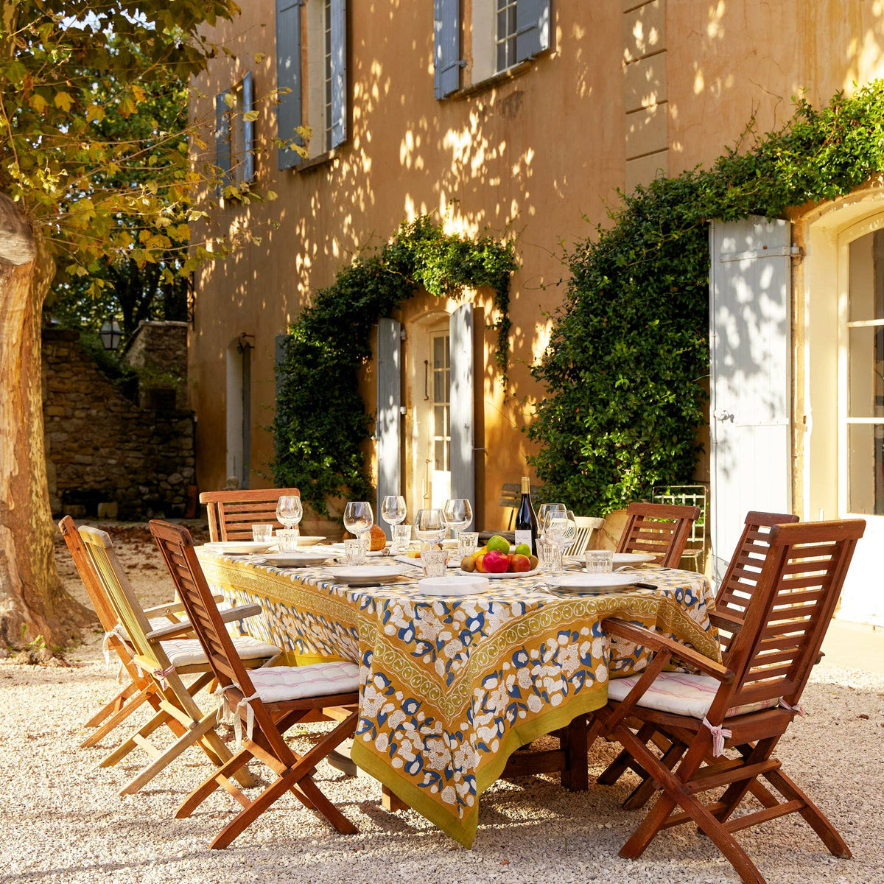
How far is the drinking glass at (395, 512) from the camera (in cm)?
385.0
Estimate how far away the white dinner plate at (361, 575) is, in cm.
324.4
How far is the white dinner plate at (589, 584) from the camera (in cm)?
302.3
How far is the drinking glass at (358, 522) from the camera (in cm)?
378.3
